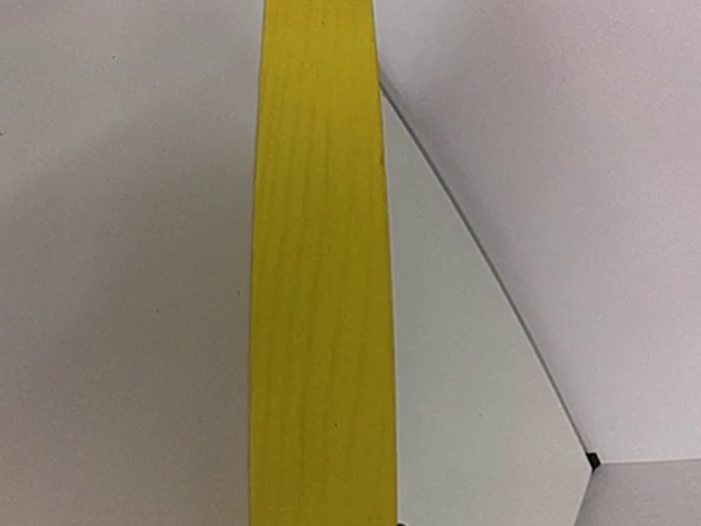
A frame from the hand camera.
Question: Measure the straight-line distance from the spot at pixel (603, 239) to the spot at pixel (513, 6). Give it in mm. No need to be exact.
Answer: Estimated: 277 mm.

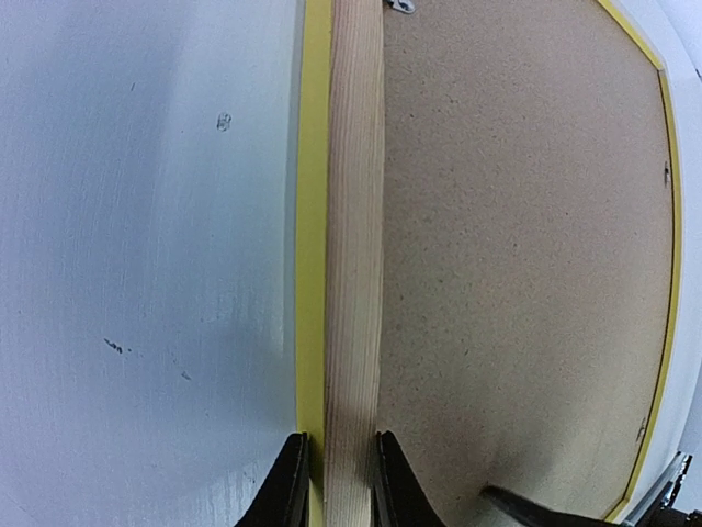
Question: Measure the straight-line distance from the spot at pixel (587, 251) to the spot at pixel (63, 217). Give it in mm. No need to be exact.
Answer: Estimated: 208 mm.

